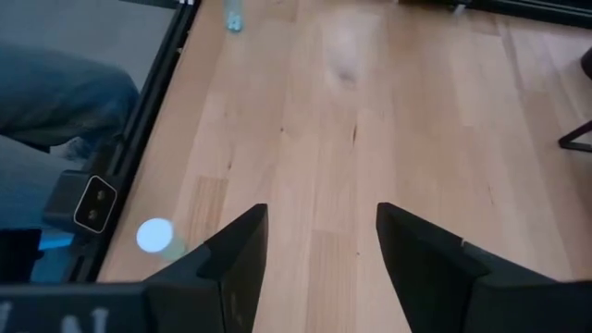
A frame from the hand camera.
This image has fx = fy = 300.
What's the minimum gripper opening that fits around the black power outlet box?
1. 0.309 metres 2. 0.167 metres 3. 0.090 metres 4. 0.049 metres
4. 0.049 metres
